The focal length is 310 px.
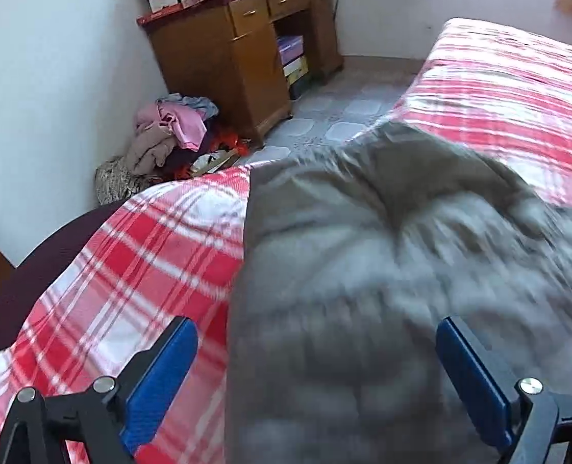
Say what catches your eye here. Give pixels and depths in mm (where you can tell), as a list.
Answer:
- wooden desk (236,53): 1212 mm
- large grey padded coat (414,298)

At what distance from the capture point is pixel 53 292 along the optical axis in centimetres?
29.4

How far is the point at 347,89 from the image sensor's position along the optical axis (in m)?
1.842

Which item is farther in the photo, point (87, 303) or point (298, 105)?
point (298, 105)

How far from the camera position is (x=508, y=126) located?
0.314 m

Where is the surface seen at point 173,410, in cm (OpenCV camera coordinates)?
(-8.3, 12.7, 18.8)

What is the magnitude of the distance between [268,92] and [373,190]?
1501 mm

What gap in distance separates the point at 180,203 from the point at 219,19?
118.3 centimetres

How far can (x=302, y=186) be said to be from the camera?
0.172 metres

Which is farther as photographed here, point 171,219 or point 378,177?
point 171,219

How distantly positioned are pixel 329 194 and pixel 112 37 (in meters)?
1.626

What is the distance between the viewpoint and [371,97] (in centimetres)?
171.2

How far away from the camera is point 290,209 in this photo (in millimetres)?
165

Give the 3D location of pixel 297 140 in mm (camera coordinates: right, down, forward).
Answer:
(54, -452, 1514)

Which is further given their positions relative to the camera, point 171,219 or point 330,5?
point 330,5

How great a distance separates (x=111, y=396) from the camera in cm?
6.5

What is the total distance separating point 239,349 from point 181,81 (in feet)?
5.535

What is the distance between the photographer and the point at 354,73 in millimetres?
2026
